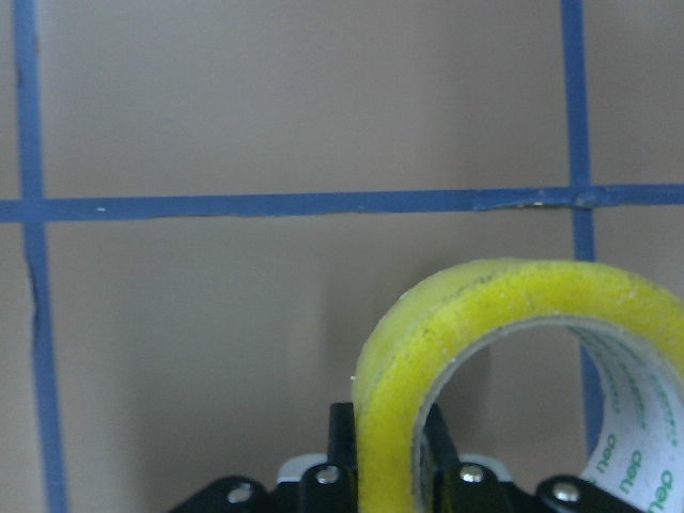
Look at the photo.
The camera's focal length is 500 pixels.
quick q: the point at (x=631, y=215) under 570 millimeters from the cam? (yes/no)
yes
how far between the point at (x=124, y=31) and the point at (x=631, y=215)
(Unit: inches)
9.7
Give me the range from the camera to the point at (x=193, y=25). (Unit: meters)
0.221
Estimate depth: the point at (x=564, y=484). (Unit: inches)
4.2
